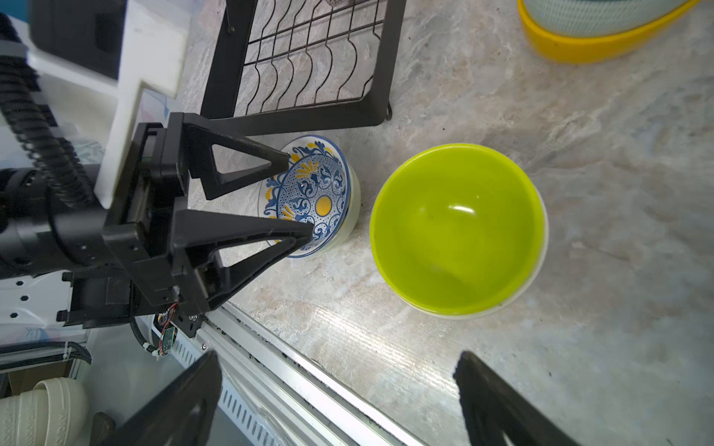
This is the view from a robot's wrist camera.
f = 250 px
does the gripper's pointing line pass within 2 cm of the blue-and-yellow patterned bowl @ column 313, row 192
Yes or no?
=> No
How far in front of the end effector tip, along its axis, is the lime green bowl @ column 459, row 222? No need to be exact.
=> Around 14 cm to go.
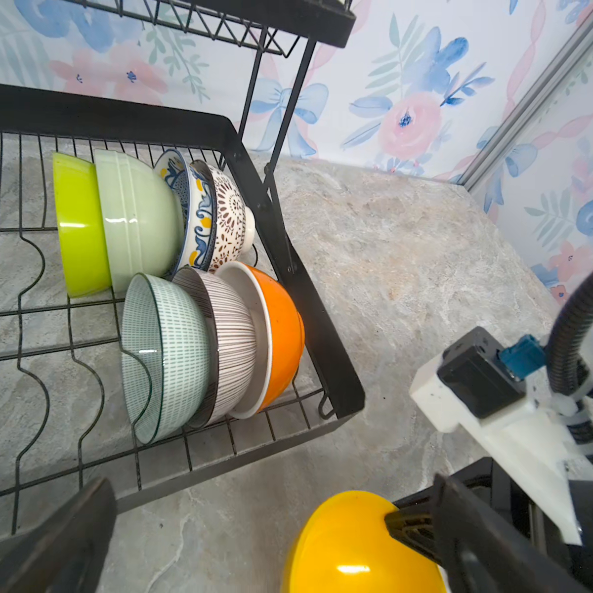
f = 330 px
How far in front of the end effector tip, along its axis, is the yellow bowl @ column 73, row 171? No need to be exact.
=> Around 19 cm to go.
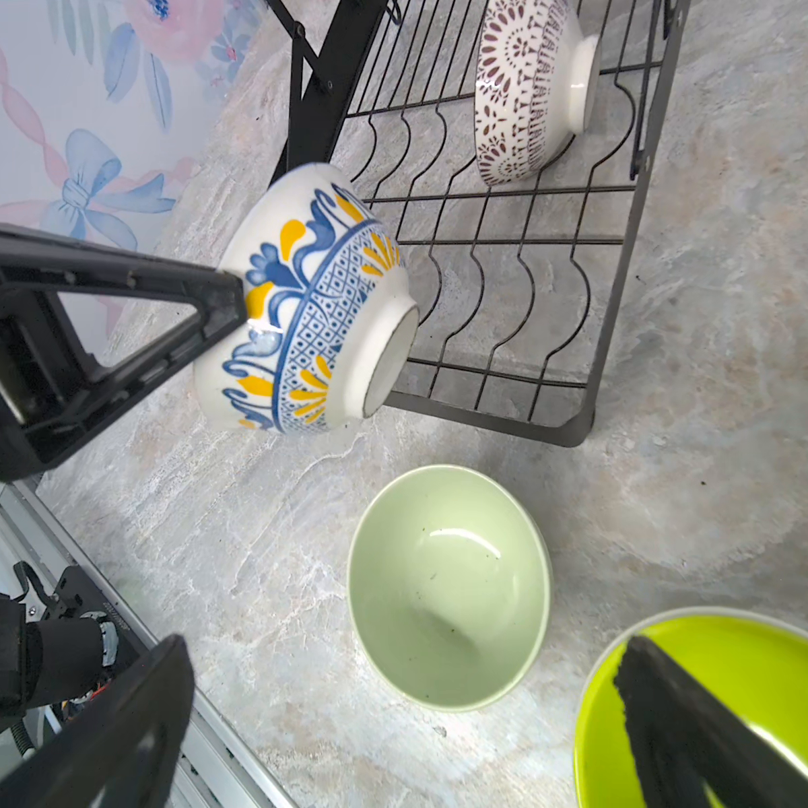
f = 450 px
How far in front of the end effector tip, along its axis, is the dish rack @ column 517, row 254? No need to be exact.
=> Around 29 cm to go.
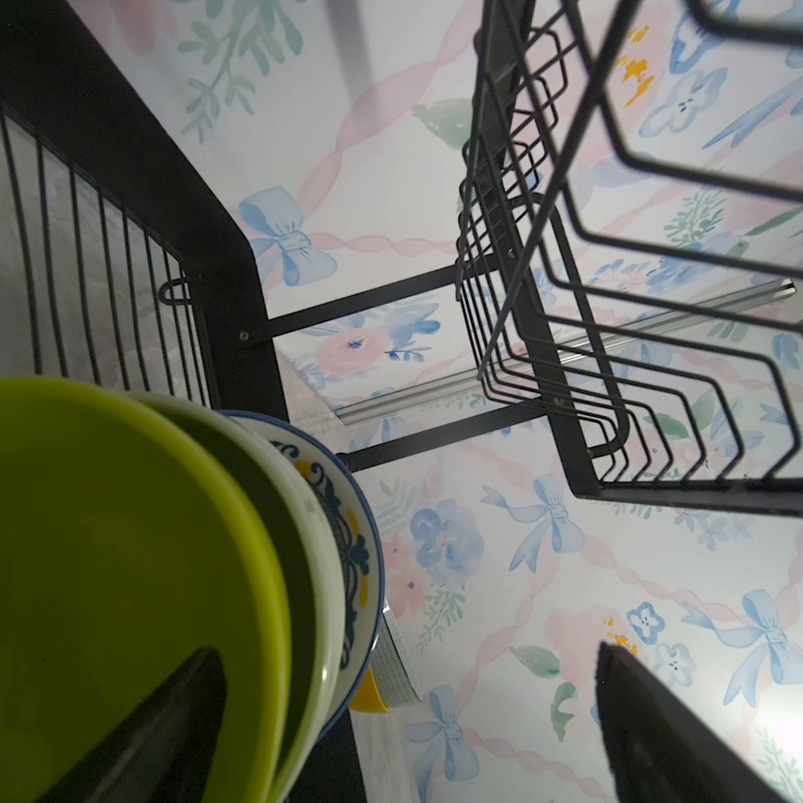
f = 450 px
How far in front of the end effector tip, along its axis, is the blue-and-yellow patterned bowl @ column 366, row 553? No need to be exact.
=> Around 6 cm to go.
